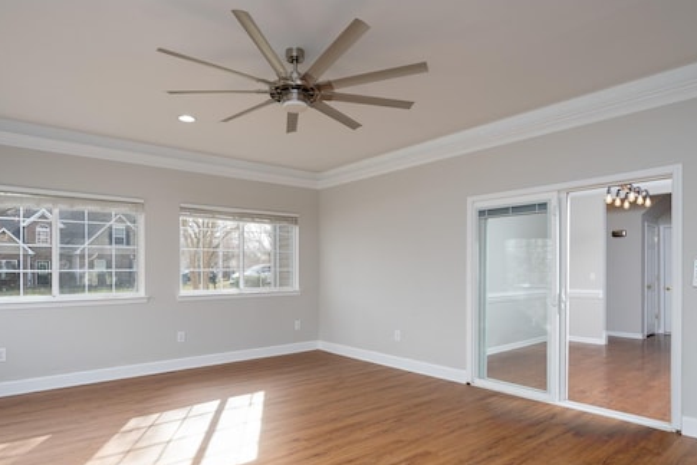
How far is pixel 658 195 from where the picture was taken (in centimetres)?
791

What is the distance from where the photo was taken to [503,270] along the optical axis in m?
4.66

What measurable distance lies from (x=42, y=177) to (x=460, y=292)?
455 centimetres

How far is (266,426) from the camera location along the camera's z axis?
347 centimetres

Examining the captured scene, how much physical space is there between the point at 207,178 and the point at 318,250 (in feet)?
6.46

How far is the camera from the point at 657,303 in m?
8.25

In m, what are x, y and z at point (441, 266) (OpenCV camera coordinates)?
(1.06, 0.39, 5.10)

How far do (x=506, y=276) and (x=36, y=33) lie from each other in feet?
14.2

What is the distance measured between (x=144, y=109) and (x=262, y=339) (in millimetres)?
3366

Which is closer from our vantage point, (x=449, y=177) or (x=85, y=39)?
(x=85, y=39)

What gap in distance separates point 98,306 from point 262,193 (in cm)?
252

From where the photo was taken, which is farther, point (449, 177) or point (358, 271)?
point (358, 271)

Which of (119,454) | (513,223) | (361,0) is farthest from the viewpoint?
(513,223)

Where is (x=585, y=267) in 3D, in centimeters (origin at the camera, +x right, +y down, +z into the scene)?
(390, 59, 743)

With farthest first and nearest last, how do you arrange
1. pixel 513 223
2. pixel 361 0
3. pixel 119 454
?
pixel 513 223 > pixel 119 454 > pixel 361 0

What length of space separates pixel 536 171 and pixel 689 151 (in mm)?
1177

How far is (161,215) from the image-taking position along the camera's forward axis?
17.6 feet

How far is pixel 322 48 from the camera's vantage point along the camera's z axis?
118 inches

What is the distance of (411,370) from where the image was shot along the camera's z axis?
5.33m

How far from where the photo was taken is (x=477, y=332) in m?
4.71

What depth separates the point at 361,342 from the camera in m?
6.06

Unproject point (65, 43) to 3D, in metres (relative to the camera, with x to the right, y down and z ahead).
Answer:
(-1.81, -1.20, 2.90)

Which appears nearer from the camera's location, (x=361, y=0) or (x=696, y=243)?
(x=361, y=0)
